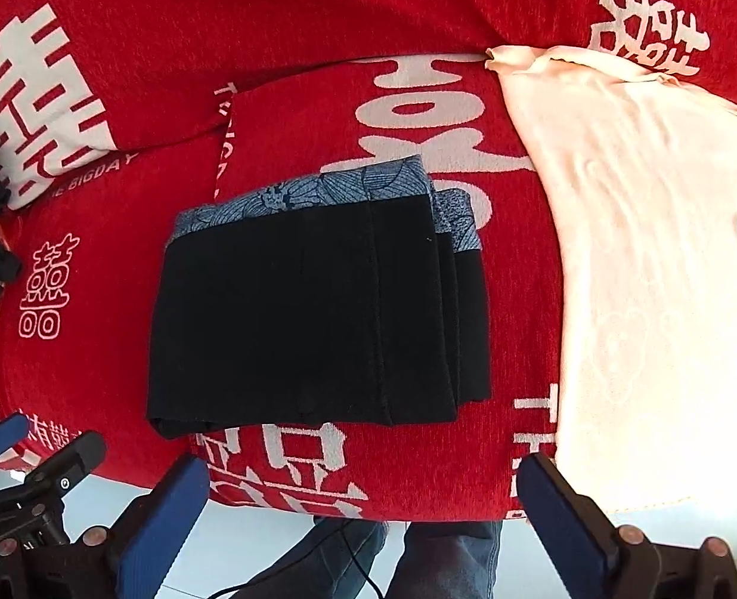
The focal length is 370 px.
When you look at this photo, can you tell me which of the two, point x=163, y=195 or the cream cloth @ x=669, y=278, is positioned farther away from the camera that took it? Reply in plain English.
Answer:
The farther one is point x=163, y=195.
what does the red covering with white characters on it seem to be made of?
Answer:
it looks like a soft, fuzzy woven fabric.
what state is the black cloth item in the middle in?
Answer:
folded up
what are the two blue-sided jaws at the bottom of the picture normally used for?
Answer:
gripping and picking things up
